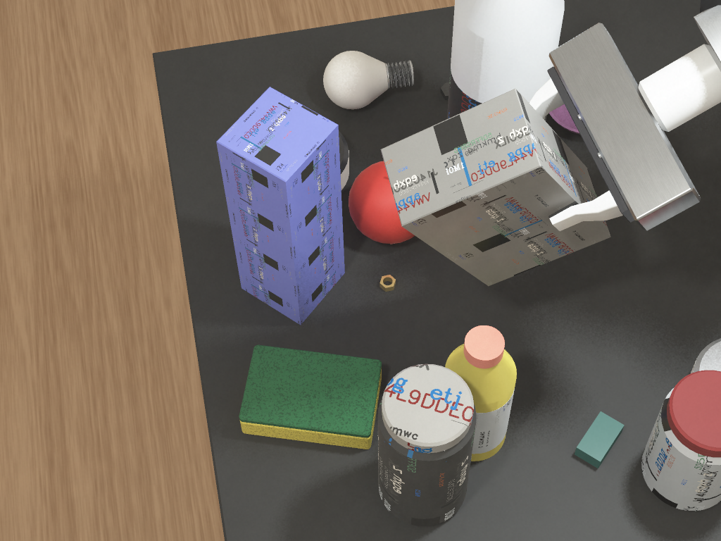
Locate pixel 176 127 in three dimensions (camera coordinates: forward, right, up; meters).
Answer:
(1.284, -0.181, 0.140)

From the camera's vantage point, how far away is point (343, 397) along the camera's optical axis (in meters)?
1.090

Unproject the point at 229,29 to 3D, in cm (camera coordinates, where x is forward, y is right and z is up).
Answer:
(235.5, -23.6, 43.3)

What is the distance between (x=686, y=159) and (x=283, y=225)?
0.438 m

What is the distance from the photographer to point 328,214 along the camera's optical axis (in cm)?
108.5

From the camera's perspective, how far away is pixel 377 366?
3.627 ft

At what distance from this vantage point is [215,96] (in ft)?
4.280

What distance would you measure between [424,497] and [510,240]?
21.0 cm

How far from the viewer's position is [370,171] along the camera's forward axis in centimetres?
117.2

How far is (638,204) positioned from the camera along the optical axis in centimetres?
89.7

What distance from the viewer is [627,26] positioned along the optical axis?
134.7cm

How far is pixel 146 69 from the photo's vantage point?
2.308 m

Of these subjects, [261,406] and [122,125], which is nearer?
[261,406]

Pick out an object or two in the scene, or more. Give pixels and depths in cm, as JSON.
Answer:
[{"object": "block", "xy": [599, 439], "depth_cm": 108.3}, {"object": "box", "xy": [284, 203], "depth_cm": 100.7}]

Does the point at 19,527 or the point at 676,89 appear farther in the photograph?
the point at 19,527

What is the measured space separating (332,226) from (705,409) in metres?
0.339

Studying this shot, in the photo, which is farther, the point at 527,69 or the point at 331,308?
the point at 331,308

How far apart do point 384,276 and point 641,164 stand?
1.098ft
